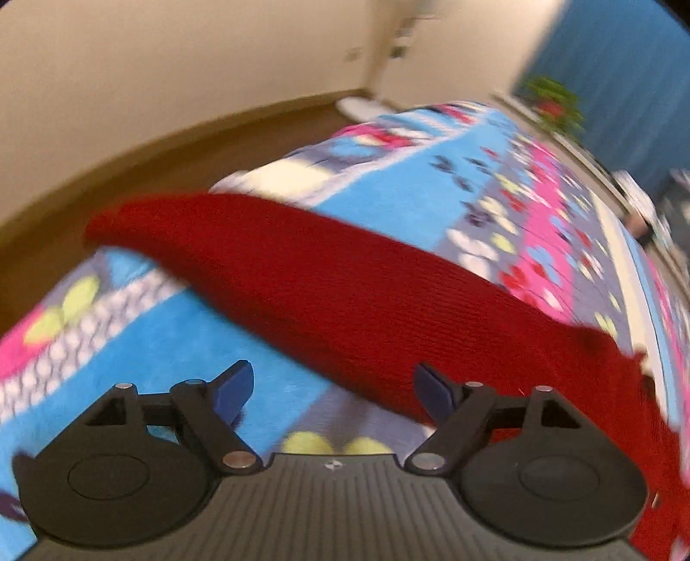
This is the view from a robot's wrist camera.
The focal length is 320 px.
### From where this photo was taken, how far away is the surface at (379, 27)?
Close to 131.8 cm.

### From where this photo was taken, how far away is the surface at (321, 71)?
Close to 134.4 cm.

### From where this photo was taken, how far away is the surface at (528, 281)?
Close to 35.7 cm.

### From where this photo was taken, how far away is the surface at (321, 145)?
Close to 36.7 cm.

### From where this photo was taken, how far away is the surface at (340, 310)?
Close to 21.0 cm.

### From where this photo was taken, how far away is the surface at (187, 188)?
Close to 94.0 cm.

